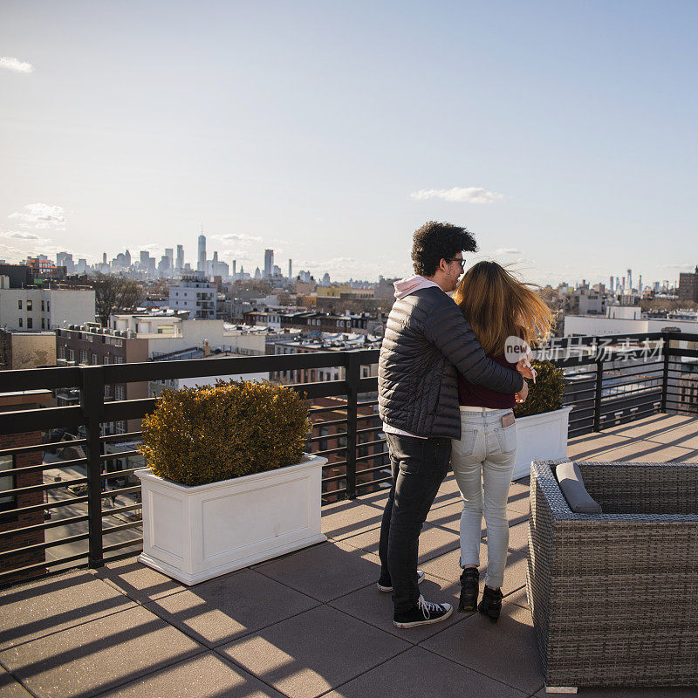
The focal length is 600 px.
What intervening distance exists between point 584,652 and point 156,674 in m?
1.46

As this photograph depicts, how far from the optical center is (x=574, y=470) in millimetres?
2416

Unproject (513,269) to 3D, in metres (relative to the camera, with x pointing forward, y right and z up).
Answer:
(2.41, 0.66, 0.32)

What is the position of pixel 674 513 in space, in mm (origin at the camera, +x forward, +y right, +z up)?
(2539, 1370, -693)

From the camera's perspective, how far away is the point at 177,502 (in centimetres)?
288

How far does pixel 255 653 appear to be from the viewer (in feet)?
7.38

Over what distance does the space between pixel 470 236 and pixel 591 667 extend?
1600mm

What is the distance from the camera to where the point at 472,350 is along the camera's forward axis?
2186 millimetres

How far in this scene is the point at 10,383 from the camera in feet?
8.70

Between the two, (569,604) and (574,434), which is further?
(574,434)

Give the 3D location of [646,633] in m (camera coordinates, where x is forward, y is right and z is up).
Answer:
(2.00, 0.99, -0.95)

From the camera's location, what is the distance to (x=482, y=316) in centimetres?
232

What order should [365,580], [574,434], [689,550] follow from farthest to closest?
[574,434], [365,580], [689,550]

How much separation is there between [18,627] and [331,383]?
2321 millimetres

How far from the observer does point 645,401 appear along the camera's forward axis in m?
8.14

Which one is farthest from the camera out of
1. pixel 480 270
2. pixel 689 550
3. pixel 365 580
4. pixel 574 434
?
pixel 574 434

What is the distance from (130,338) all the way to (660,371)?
48.6 metres

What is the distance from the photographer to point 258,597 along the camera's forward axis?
8.93 ft

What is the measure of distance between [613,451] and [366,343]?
1929 inches

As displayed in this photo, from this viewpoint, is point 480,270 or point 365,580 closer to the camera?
point 480,270

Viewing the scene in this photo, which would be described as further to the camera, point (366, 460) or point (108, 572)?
point (366, 460)

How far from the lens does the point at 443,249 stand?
237 centimetres

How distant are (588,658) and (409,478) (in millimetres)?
842
